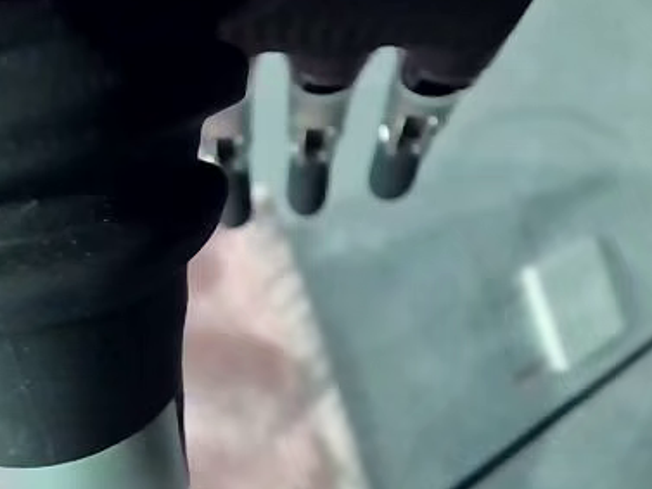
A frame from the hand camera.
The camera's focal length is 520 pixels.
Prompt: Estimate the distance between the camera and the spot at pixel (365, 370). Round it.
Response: About 35 centimetres

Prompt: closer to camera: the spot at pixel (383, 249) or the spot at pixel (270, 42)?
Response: The spot at pixel (270, 42)

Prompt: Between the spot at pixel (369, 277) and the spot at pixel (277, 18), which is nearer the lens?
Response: The spot at pixel (277, 18)

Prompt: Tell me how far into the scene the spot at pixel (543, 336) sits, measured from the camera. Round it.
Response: About 45 centimetres

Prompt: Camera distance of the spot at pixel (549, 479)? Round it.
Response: About 43 centimetres

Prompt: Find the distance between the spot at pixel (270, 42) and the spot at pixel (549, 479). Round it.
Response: About 44 centimetres

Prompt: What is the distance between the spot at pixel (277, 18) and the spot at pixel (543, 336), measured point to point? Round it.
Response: About 42 centimetres

